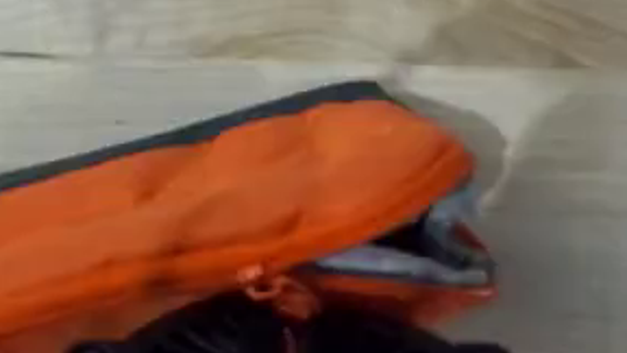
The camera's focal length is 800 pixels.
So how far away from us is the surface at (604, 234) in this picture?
approximately 25.4 cm
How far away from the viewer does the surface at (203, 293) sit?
approximately 19.3 cm
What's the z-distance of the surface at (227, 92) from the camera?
approximately 27.6 cm
